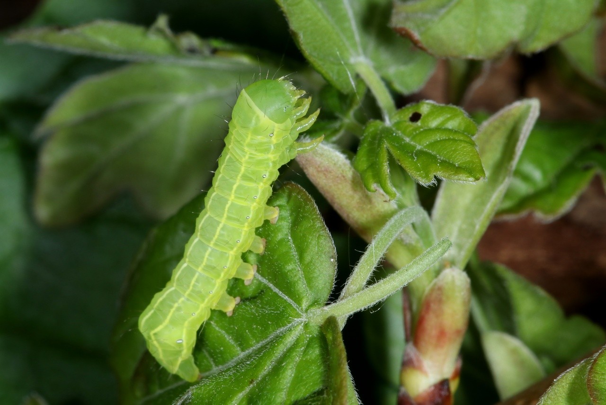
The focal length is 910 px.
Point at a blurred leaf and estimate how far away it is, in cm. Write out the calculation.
Position in the image: (135, 44)
Edges: (13, 33), (255, 58)
Size in pixels = sqrt((255 - 13)**2 + (58 - 33)**2) = 243 px
True size ~ 2.6 cm
Depth = focal length * true size / size in pixels = 910 * 2.6 / 243 = 9.7 cm
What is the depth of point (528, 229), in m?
0.123
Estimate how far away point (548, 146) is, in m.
0.109
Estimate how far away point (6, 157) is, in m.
0.138
